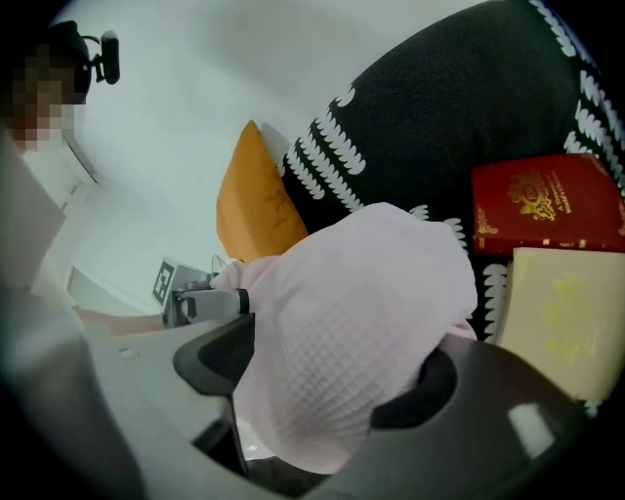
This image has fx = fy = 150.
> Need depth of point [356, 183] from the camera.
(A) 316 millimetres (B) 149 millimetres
(A) 316 millimetres
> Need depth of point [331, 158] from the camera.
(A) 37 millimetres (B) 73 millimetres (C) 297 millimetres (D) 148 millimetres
(C) 297 millimetres
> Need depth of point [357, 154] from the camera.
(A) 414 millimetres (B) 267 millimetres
(B) 267 millimetres
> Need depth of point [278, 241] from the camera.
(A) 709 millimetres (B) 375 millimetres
(B) 375 millimetres
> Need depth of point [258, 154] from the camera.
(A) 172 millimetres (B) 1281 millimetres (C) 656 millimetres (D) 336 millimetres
(D) 336 millimetres
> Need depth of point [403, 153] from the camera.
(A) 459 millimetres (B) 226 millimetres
(B) 226 millimetres
